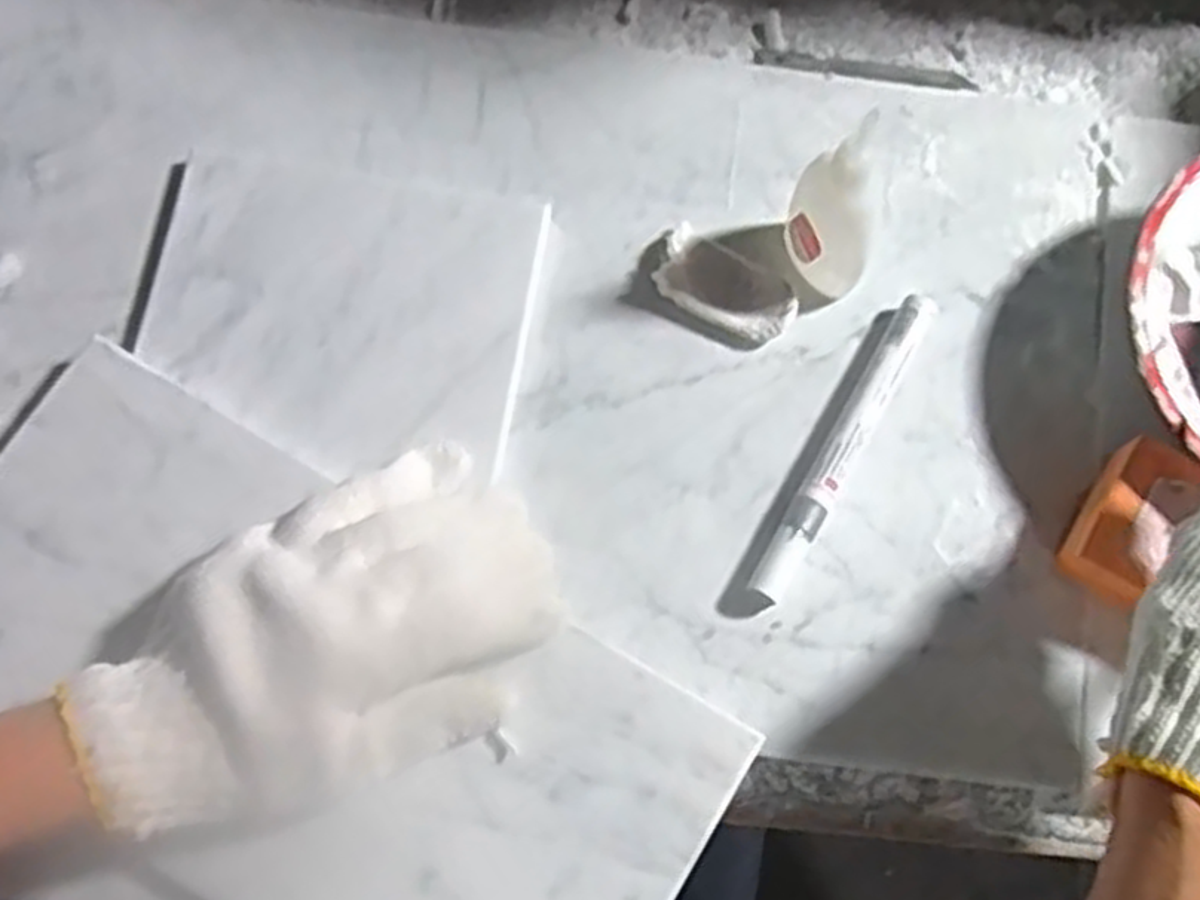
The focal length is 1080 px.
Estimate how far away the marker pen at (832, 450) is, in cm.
43.6
